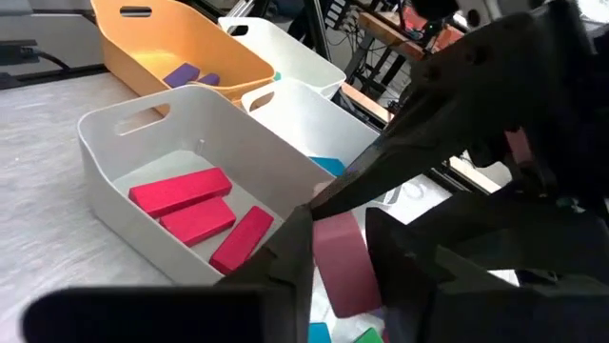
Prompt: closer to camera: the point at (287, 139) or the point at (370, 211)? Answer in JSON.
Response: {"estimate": "point at (370, 211)"}

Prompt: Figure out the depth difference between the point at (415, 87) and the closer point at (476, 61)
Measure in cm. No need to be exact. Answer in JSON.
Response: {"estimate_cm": 2}

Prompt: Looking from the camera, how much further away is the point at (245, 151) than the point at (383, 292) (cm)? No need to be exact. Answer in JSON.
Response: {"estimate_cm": 24}

